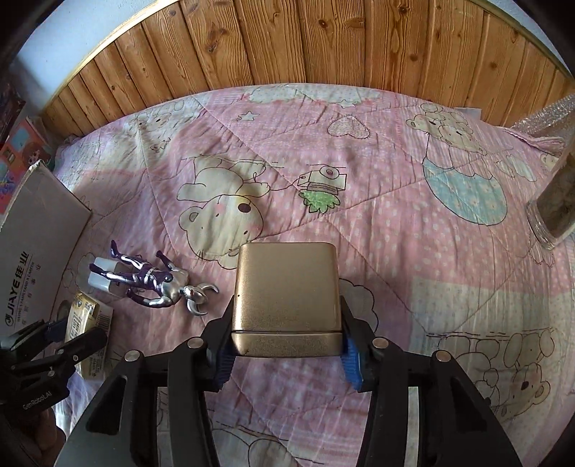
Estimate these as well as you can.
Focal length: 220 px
How far away does pixel [148, 345] sit from the point where this was shot? In centimeters, please.

13.2

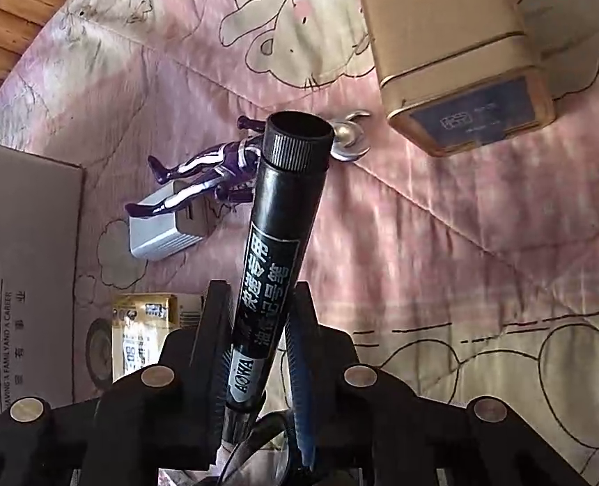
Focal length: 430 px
How far away does pixel [481, 425] sit from the point where this was shot? In centimeters, please.

7.2

